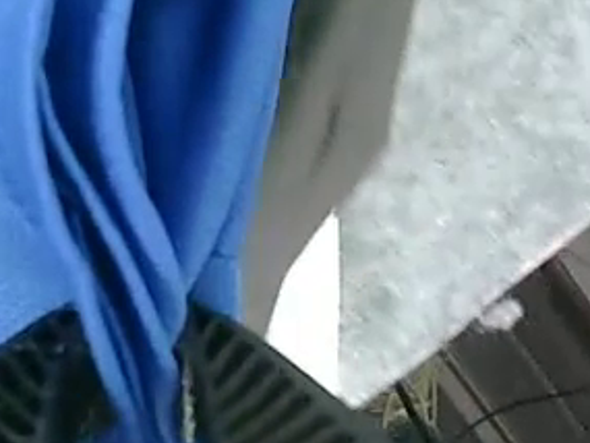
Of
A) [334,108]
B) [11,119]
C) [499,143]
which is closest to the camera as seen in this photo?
[11,119]

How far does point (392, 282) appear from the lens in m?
0.261

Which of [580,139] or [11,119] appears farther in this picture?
[580,139]

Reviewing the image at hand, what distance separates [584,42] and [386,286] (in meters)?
0.083

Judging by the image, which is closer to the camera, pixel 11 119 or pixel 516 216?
pixel 11 119

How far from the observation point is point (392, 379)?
0.269 m

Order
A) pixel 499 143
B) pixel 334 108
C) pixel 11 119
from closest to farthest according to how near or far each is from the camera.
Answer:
pixel 11 119 → pixel 334 108 → pixel 499 143

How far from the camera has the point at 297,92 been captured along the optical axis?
0.204m

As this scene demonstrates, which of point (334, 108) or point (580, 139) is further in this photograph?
point (580, 139)

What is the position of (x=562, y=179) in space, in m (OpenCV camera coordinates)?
(0.072, -0.012, 0.265)

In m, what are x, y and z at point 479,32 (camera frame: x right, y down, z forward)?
(0.047, -0.049, 0.249)

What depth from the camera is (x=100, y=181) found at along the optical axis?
12.6 cm

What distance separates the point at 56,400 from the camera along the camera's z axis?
4.28 inches

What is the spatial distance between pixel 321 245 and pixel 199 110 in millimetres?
80

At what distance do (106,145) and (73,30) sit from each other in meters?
0.016

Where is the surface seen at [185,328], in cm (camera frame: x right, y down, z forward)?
(-1.5, 1.5, 13.0)

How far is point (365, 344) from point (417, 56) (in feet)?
0.260

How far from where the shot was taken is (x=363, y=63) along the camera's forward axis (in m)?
0.221

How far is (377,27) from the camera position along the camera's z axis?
0.731 feet

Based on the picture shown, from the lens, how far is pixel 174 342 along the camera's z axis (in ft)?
0.427

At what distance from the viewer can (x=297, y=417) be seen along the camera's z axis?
10.8 cm

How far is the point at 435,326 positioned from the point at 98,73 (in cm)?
16.7
